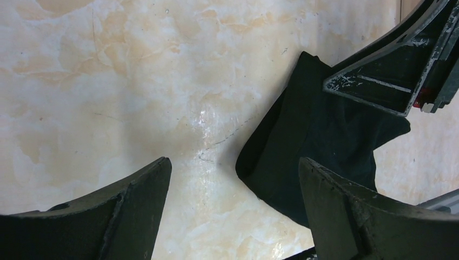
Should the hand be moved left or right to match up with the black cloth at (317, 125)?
right
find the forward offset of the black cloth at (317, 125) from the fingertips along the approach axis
3.6 in
